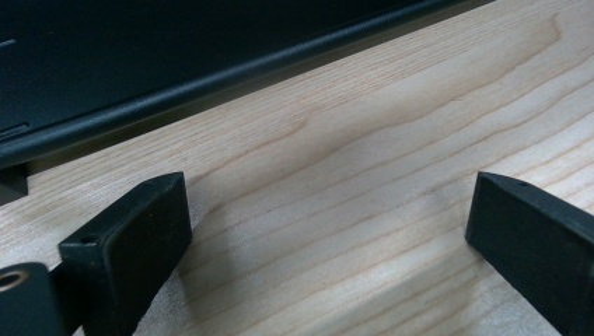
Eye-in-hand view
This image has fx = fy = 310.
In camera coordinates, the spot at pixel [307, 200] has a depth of fourteen centimetres.
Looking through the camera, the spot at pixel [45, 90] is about fifteen centimetres away.
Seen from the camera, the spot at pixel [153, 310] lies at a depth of twelve centimetres.
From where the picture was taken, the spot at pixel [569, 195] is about fourteen centimetres away.
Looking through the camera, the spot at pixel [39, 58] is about sixteen centimetres away.
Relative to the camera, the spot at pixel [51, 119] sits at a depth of fifteen centimetres.
